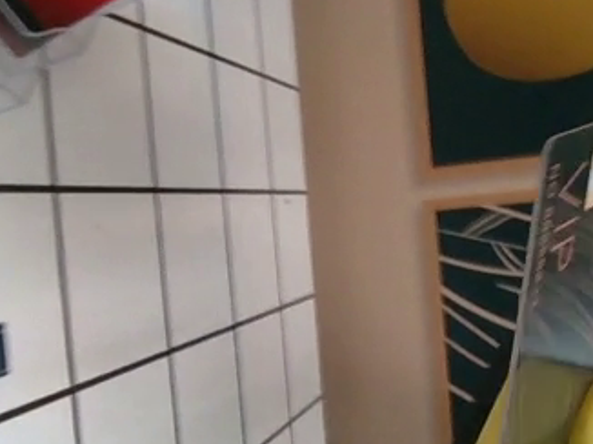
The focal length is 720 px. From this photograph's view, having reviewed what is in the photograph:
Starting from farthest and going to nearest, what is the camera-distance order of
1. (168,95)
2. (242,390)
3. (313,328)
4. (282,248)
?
(313,328)
(282,248)
(242,390)
(168,95)

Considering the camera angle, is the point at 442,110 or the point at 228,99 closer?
the point at 228,99

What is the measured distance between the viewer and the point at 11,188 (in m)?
0.314

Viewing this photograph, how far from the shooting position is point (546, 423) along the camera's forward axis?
0.508ft

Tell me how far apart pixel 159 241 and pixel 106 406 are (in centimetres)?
11.1

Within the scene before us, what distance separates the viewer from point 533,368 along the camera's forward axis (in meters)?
0.140

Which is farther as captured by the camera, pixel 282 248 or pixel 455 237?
pixel 455 237

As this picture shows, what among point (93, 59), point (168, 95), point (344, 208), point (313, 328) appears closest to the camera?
point (93, 59)

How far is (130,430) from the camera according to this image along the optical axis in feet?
1.270

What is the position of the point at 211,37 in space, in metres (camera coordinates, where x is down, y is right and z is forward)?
(-0.136, -0.063, 0.534)

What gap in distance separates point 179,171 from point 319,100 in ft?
1.081

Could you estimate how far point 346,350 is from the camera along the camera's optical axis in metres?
0.762

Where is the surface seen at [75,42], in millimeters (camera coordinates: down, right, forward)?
(-94, -115, 367)

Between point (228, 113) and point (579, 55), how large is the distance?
0.346 m

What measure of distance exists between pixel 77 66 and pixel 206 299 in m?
0.189

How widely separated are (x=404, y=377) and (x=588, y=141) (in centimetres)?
64.1

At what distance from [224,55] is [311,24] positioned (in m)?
0.240

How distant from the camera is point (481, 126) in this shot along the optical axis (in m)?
0.727

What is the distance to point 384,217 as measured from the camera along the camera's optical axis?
751mm

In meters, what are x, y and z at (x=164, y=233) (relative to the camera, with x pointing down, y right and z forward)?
(0.007, -0.082, 0.444)

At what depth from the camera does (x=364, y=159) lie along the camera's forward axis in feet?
2.483

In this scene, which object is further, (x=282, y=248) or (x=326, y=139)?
(x=326, y=139)

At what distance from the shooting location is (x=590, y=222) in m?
0.142
